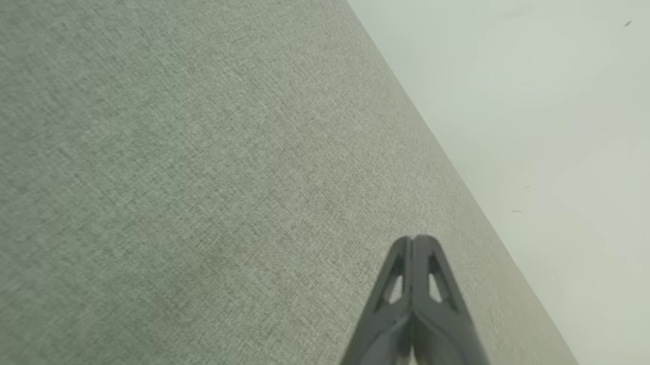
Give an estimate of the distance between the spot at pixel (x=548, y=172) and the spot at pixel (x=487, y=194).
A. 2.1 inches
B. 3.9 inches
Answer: B.
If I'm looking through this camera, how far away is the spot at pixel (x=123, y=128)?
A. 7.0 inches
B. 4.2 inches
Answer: A.
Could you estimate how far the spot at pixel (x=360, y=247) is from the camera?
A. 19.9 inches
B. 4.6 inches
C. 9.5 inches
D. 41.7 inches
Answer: C.
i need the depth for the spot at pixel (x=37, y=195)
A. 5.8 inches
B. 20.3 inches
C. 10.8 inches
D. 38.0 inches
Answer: A.
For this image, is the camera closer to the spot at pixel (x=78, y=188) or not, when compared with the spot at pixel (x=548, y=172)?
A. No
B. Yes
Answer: B.
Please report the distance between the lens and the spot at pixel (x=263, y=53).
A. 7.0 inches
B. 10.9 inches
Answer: B.
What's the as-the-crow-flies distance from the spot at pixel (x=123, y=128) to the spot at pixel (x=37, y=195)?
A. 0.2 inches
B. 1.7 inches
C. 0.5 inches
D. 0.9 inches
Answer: B.
